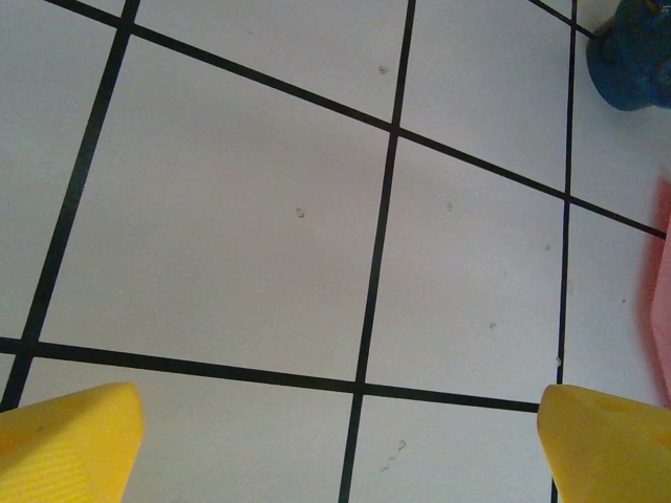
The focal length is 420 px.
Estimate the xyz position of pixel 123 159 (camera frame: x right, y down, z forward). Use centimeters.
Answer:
(-6.3, -2.8, 12.4)

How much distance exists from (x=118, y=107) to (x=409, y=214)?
4.19 inches

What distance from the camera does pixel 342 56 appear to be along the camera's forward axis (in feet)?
0.526

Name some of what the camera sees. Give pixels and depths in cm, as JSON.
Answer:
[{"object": "plane", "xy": [663, 304], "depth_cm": 22.2}]

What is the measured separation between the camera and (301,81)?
0.498 ft

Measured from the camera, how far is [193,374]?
12.4 cm

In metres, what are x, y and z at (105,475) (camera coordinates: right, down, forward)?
(-0.045, 0.043, 0.081)

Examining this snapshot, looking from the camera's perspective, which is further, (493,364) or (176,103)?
(493,364)

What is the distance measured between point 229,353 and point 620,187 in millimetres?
218

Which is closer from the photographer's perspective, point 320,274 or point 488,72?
point 320,274

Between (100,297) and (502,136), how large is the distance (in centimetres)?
17.4

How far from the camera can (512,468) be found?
16.7 cm

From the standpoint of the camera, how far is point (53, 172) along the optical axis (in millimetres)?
116

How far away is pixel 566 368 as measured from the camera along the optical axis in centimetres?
18.6

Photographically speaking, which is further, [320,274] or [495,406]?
[495,406]

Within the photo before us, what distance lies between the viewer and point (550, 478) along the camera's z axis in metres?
0.174

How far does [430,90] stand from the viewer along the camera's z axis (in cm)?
17.6
